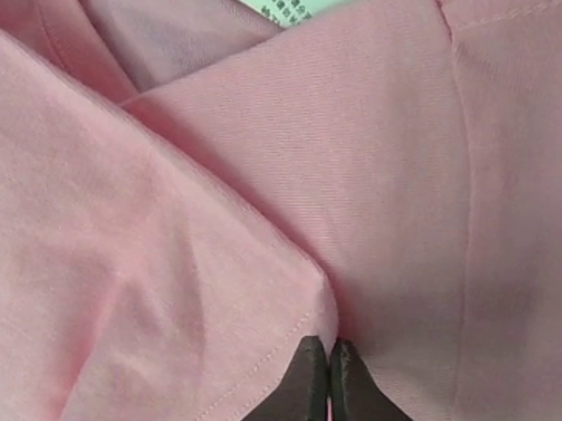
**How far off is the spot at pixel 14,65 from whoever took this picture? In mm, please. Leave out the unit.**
173

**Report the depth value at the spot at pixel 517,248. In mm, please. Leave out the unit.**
123

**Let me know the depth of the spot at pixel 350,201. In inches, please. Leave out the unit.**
5.6

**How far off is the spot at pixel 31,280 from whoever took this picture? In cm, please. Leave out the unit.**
18.4

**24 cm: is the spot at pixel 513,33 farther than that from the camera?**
nope

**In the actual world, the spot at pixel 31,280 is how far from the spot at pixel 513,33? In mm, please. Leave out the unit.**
146

